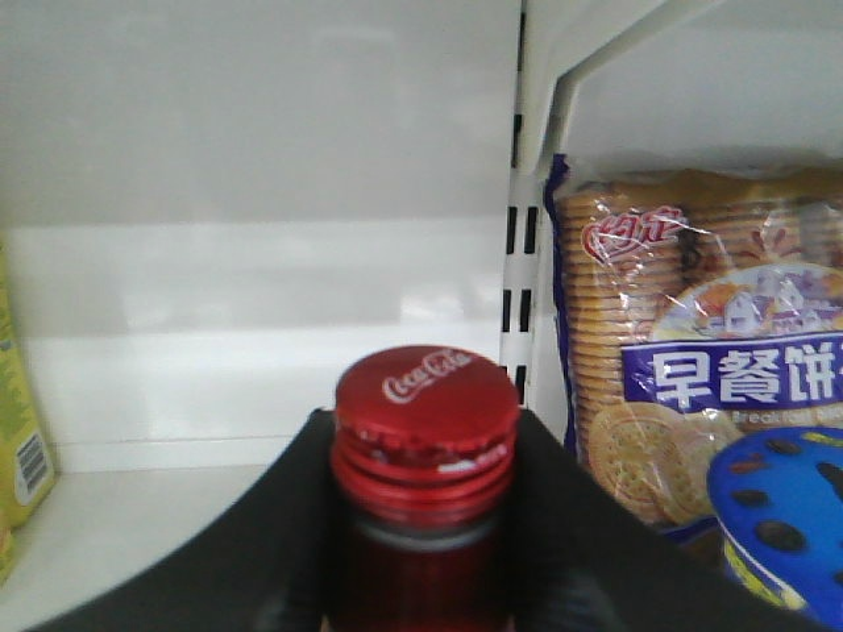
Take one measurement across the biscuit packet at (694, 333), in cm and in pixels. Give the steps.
True size ≈ 16.6 cm
Endpoints: (694, 171), (694, 539)
Size in the image = 539 − 171 = 368 px
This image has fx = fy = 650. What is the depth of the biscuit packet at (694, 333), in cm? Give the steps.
Distance = focal length × true size ÷ size in the image = 650 × 16.6 ÷ 368 = 29.3 cm
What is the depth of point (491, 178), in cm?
35.1
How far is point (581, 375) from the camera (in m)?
0.314
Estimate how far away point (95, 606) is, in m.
0.061
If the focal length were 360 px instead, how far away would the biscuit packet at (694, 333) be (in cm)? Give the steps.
Distance = focal length × true size ÷ size in the image = 360 × 16.6 ÷ 368 = 16.2 cm
